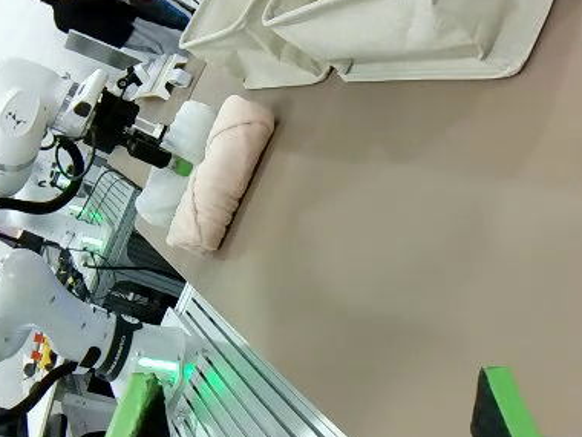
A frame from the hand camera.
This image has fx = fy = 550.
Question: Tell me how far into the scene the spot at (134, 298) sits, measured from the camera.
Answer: 2.188 m

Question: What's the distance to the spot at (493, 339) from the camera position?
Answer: 0.333 m

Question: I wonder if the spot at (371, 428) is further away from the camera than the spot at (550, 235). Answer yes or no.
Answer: Yes

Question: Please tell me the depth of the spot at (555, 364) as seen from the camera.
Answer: 0.289 m

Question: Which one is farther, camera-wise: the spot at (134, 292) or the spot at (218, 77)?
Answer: The spot at (134, 292)

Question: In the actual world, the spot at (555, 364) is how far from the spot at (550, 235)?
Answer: 0.086 m

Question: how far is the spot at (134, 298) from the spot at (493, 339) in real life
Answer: 2.028 m

